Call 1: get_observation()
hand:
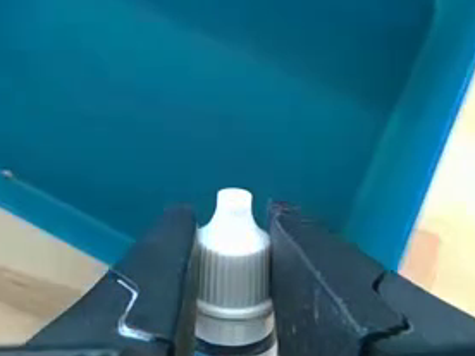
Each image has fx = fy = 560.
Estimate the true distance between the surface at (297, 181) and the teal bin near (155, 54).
0.088 m or so.
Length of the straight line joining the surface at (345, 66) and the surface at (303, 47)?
It comes to 0.021 m.
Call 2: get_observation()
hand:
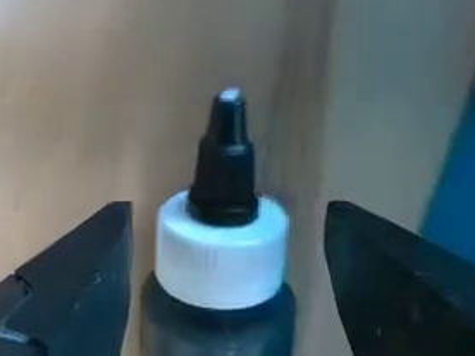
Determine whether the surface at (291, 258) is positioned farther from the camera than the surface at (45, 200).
yes
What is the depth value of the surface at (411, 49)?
Close to 0.132 m.
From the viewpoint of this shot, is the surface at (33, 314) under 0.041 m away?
no
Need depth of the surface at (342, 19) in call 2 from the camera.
About 0.125 m.
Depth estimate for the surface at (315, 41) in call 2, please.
About 0.126 m from the camera.
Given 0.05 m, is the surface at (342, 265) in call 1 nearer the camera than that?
no
